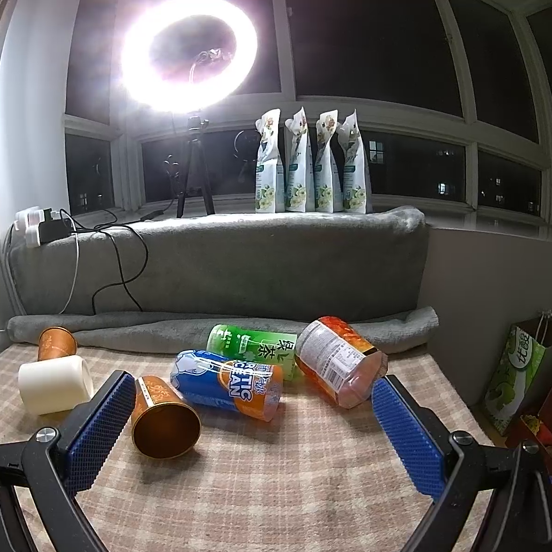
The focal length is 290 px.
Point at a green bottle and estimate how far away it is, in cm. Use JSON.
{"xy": [230, 341], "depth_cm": 36.9}
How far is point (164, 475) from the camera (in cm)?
23.5
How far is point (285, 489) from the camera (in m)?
0.218
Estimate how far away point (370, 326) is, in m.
0.405
